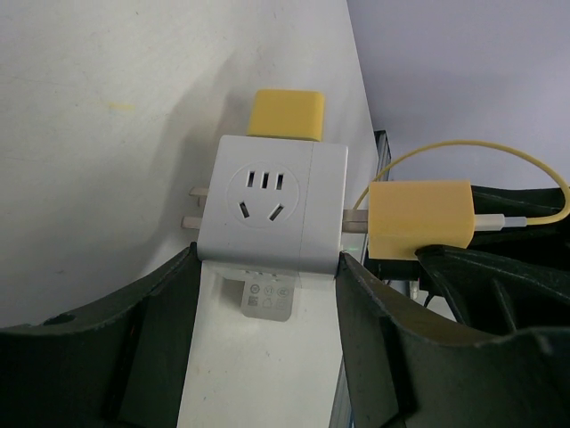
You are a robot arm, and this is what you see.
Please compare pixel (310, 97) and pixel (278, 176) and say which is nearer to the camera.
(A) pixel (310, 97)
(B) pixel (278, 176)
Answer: B
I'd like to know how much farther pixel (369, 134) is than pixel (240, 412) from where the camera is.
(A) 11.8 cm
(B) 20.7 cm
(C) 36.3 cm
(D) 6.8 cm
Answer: C
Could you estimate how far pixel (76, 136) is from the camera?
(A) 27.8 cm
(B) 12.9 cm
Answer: B
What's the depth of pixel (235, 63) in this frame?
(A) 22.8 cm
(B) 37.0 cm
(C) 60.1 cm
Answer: A
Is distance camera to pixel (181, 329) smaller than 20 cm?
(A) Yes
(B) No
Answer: A
